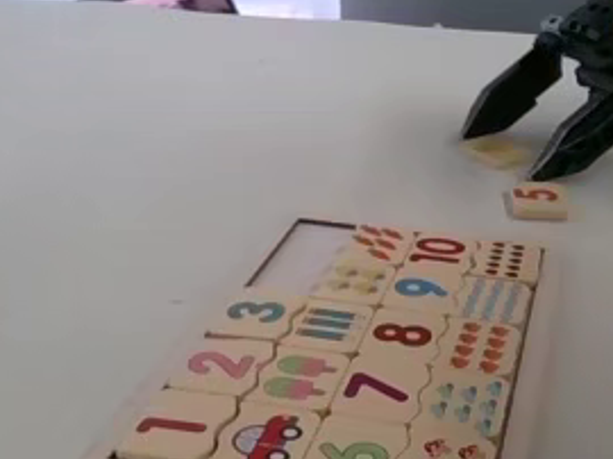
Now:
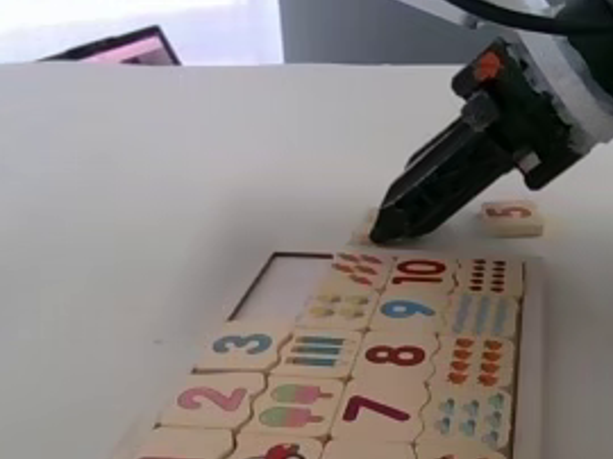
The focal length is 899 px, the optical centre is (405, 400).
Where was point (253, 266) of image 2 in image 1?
[276, 232]
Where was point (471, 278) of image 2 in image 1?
[488, 261]
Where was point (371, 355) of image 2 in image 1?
[379, 332]
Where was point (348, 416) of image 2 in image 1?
[349, 393]
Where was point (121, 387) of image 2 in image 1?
[137, 345]
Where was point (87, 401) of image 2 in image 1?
[103, 356]
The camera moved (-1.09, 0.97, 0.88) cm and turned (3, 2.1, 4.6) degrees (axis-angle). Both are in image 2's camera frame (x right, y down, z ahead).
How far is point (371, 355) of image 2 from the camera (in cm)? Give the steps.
Match in image 1: (379, 332)
Lens distortion: small
With the camera's turn undone = (379, 332) rotated by (-3, -2.1, -4.6) degrees = (343, 383)
Shift in x = 343 - 371 = -28 px
Pixels from centre = 343 - 405 = -62 px
Depth = (focal length * move right - pixels from centre * move ahead) / shift = (899 * (-1.09) - (-62) * 0.88) / (-28) = (-979.91 - (-54.56)) / (-28) = -925.35 / (-28) = 33.0 cm
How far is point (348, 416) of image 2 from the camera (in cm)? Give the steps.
Match in image 1: (349, 393)
Lens distortion: small
With the camera's turn undone = (349, 393) rotated by (-3, -2.1, -4.6) degrees = (317, 446)
Shift in x = 317 - 348 = -31 px
Pixels from centre = 317 - 405 = -88 px
Depth = (focal length * move right - pixels from centre * move ahead) / shift = (899 * (-1.09) - (-88) * 0.88) / (-31) = (-979.91 - (-77.44)) / (-31) = -902.47 / (-31) = 29.1 cm
